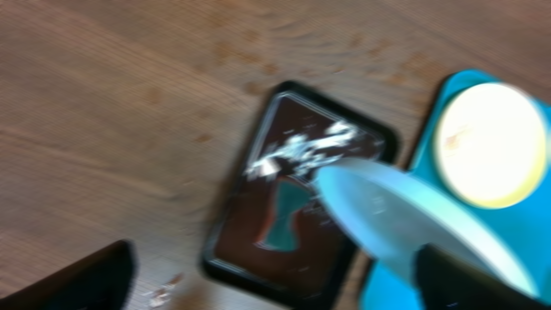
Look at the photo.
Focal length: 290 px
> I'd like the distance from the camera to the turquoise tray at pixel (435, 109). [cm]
42.5
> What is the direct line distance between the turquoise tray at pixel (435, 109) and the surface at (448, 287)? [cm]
40.9
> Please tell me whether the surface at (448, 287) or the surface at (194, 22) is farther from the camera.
surface at (194, 22)
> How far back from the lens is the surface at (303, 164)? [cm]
40.7
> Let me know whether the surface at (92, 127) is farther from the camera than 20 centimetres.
Yes.
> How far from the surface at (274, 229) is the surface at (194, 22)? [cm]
30.3
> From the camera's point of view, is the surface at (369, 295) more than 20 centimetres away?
Yes.
